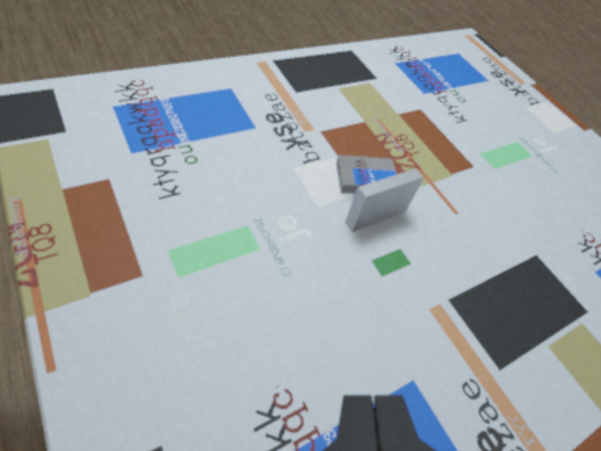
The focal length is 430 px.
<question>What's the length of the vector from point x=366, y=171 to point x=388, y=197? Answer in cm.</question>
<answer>~5.9 cm</answer>
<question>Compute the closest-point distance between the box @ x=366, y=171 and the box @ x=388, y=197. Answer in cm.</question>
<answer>~0.8 cm</answer>
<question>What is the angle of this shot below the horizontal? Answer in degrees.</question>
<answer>~53 deg</answer>
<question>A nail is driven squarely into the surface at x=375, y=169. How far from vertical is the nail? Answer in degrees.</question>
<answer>~0 deg</answer>
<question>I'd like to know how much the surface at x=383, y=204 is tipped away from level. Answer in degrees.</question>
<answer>~90 deg</answer>
